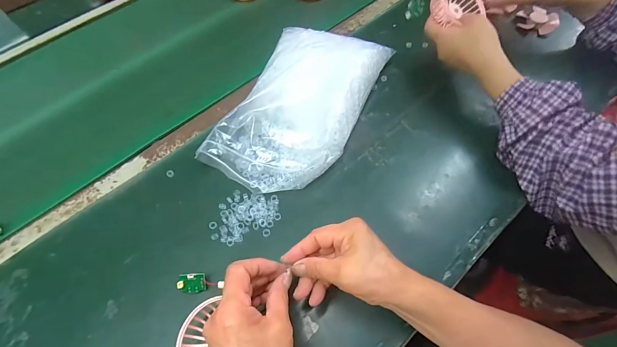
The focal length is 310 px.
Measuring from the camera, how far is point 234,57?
1.897 ft

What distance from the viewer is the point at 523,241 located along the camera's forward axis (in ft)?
1.692

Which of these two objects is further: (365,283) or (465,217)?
(465,217)

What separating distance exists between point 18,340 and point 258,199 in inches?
12.32

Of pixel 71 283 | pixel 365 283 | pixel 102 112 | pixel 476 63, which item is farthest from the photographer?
pixel 102 112

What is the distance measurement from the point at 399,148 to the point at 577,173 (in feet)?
0.675

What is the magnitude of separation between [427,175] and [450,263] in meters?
0.121

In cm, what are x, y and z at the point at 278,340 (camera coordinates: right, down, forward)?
(-2.4, 13.3, 24.5)

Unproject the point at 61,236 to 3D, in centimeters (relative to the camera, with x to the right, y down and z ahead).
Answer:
(-33.1, 8.4, 41.4)

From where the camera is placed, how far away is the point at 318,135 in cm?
43.3

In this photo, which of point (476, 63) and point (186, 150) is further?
point (186, 150)

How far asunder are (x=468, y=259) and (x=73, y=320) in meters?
0.467

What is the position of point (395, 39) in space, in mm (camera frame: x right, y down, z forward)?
(162, -250, 572)

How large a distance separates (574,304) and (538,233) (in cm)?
18.4

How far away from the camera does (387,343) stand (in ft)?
1.058

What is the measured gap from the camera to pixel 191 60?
0.569 m

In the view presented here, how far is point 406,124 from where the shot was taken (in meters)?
0.478

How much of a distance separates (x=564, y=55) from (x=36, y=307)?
878mm

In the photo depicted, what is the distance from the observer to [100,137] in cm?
51.0

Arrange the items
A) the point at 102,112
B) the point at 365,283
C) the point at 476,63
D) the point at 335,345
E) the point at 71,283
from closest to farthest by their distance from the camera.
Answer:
the point at 365,283 < the point at 335,345 < the point at 71,283 < the point at 476,63 < the point at 102,112

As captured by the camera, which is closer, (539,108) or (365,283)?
(365,283)

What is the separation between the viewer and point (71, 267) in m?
0.385

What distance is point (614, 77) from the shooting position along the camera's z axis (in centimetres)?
50.2
